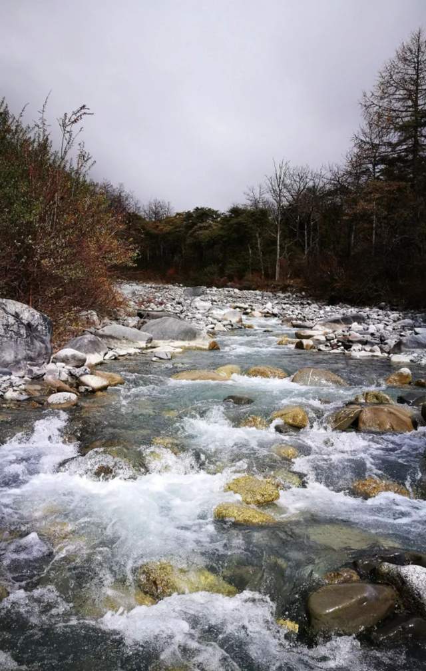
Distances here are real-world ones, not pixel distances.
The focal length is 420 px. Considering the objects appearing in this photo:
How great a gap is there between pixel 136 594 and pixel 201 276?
113ft

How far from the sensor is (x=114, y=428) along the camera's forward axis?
5.64 m

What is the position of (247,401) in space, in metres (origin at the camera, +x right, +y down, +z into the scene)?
(0.56, 1.07, 6.82)

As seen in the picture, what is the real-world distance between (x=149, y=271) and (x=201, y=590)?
41495mm

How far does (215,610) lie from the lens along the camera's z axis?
9.14 ft

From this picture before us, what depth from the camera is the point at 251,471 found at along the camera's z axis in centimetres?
461

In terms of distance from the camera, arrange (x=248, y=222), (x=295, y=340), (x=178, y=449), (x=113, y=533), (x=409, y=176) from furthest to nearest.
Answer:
(x=248, y=222), (x=409, y=176), (x=295, y=340), (x=178, y=449), (x=113, y=533)

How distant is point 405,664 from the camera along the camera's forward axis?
2326 millimetres

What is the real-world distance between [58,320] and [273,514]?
23.5ft

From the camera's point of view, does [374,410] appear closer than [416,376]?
Yes

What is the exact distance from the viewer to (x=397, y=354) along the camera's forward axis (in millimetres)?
10539

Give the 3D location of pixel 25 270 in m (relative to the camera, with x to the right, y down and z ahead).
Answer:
(-3.80, -1.31, 8.52)

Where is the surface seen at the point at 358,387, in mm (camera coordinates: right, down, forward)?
(2743, 979, 7910)

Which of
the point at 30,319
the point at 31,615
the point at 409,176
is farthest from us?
the point at 409,176

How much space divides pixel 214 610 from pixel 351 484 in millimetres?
2206

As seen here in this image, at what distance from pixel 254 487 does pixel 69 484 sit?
188cm

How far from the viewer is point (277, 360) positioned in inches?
392

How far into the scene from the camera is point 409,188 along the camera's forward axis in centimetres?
1897

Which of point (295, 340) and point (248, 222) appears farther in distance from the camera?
point (248, 222)

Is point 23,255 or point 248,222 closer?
point 23,255

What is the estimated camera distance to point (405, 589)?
271 cm

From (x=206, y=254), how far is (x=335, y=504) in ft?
123

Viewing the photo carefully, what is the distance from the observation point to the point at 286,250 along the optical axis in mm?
33625
